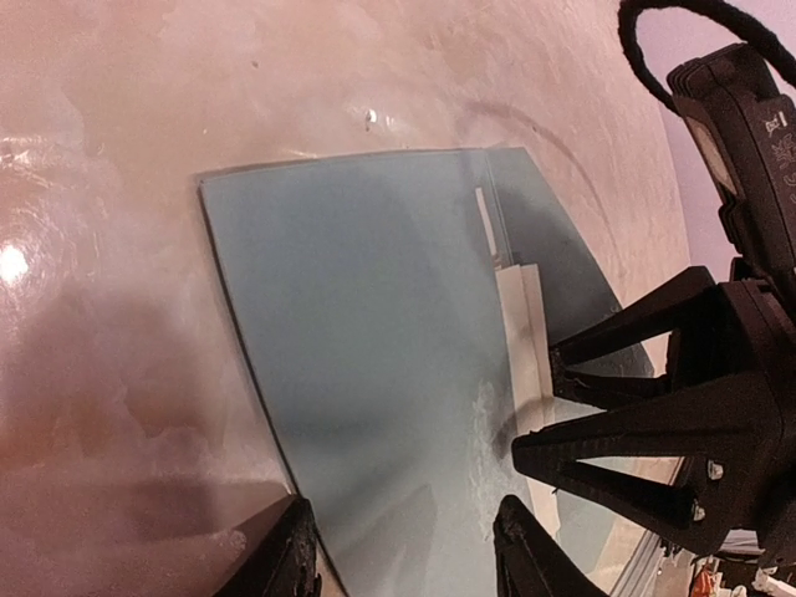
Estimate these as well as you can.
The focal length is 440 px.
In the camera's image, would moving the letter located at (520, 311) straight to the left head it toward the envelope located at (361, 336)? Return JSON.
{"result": "yes"}
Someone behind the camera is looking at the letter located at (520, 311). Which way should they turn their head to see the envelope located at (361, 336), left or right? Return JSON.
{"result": "left"}
